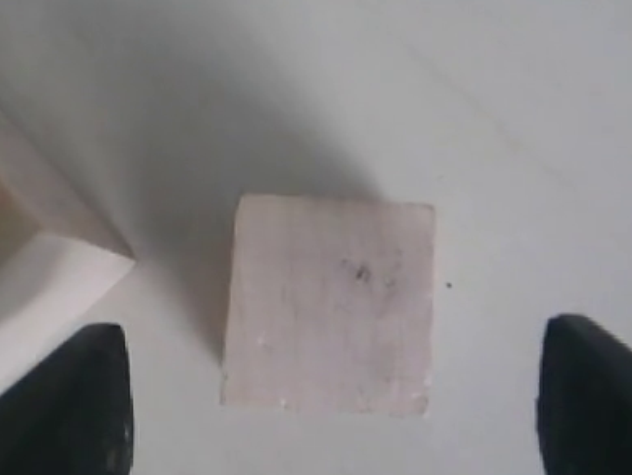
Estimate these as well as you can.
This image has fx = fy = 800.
From where the picture was taken, pixel (325, 169) is about 19.3 cm away.
From the viewpoint of this photo, the smallest cube at (330, 305) is 15.0 cm away.
Looking through the camera, pixel (43, 274) is about 13.5 cm away.
In the comparison between pixel (367, 449) and pixel (103, 425), the closer to the camera is pixel (103, 425).
